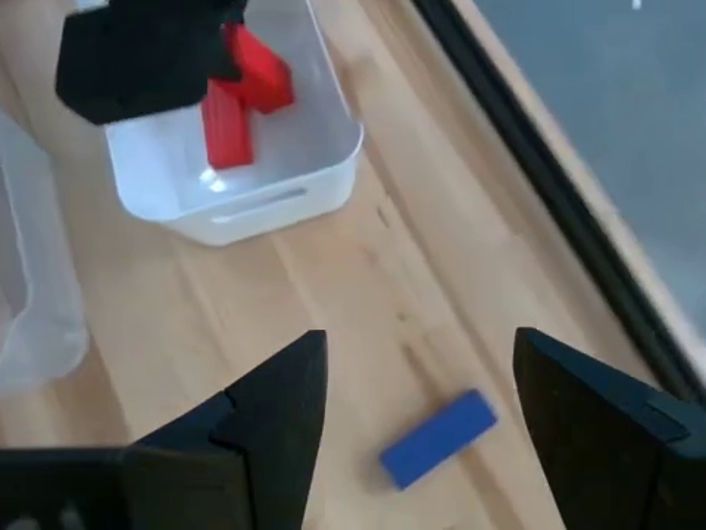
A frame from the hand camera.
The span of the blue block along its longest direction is 7 cm.
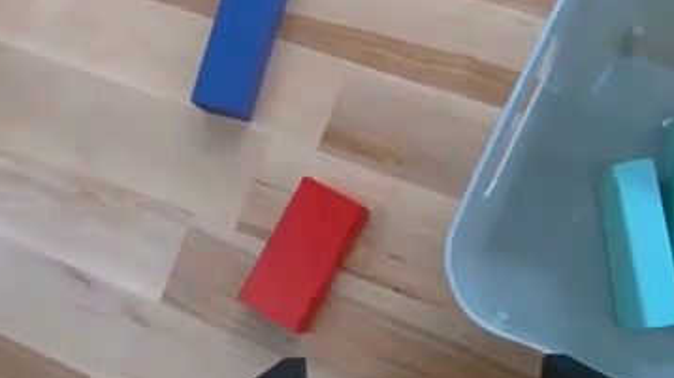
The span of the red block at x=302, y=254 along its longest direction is 6 cm.
